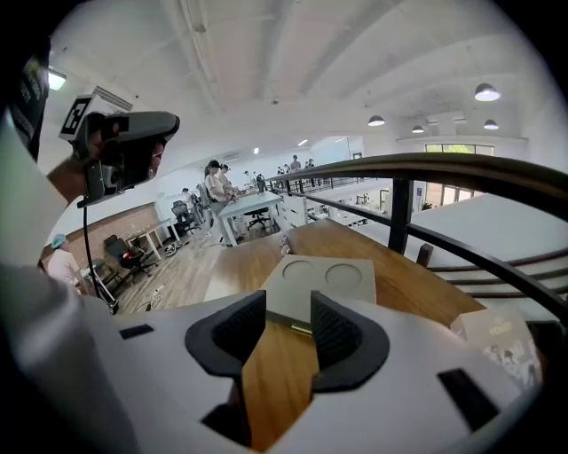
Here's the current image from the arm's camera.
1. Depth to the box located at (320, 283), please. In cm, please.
I'd estimate 27.0 centimetres.
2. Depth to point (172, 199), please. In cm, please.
I'd estimate 414.7 centimetres.
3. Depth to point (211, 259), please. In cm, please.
I'd estimate 217.3 centimetres.
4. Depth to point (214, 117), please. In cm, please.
I'd estimate 316.6 centimetres.
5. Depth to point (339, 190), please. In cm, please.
I'd estimate 521.8 centimetres.
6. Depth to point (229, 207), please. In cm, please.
I'd estimate 191.9 centimetres.
